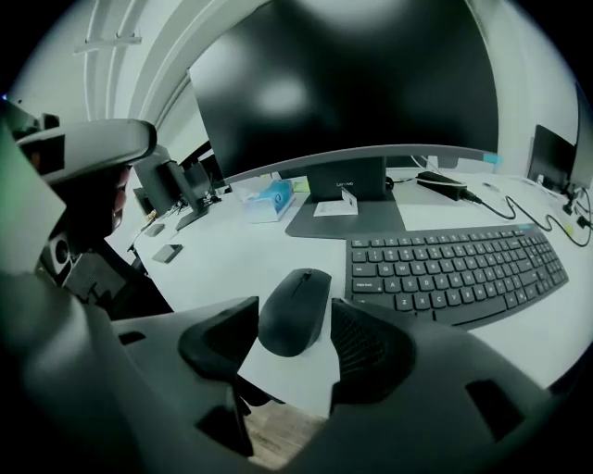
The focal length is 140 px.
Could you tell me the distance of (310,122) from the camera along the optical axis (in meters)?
0.178

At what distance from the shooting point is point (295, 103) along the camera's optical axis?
0.167m

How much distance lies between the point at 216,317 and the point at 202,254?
33.4 centimetres

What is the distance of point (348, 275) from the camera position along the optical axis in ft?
0.497

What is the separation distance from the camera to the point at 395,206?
240 mm

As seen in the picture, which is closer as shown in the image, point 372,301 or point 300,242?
point 372,301

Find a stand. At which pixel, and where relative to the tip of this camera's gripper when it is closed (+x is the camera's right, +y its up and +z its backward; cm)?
[348, 199], offset (11.1, 11.9, -15.6)

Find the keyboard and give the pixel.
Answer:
(454, 268)

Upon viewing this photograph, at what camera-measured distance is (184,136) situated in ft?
3.128

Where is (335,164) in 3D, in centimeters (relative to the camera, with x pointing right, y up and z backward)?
(8.3, 14.3, -26.9)

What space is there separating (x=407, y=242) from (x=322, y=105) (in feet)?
0.723

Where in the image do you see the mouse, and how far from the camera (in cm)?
(296, 311), 12.2 cm

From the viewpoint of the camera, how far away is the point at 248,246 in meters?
0.282

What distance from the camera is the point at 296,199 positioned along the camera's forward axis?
1.348 feet

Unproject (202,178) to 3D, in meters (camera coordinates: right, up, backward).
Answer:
(-0.602, 0.351, -0.767)

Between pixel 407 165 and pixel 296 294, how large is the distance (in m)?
0.519

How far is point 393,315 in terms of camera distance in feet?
0.171

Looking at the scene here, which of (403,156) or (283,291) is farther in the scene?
(403,156)

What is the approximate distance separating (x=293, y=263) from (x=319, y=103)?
0.243m

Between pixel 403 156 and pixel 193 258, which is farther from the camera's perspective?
pixel 403 156
